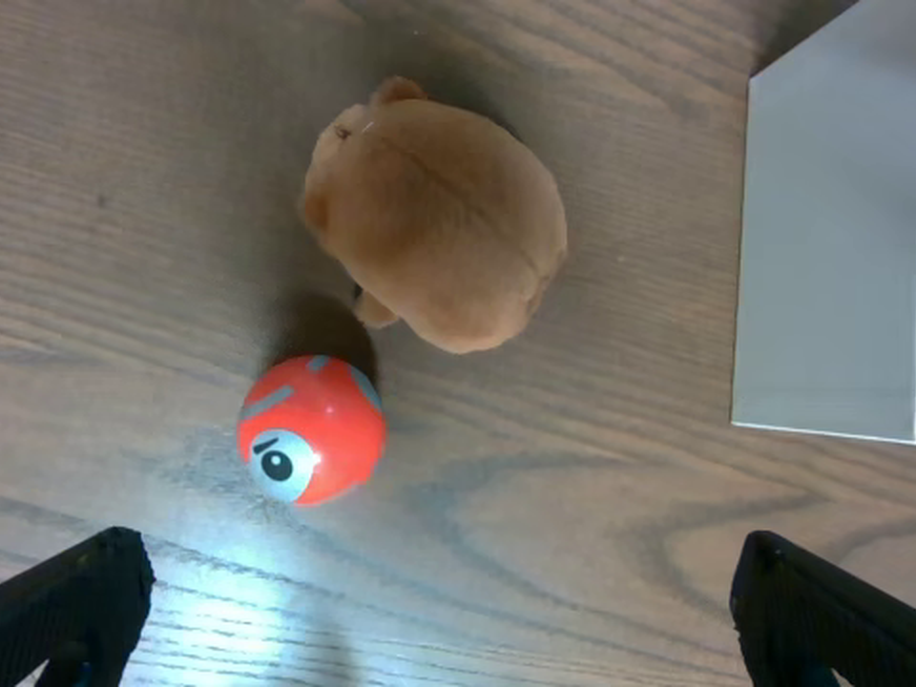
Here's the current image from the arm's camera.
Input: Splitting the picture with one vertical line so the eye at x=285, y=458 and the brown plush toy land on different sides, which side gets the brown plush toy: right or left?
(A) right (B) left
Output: (A)
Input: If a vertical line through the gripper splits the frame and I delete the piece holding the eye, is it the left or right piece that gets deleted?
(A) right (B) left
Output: (B)
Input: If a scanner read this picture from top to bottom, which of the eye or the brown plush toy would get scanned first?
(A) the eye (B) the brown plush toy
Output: (B)
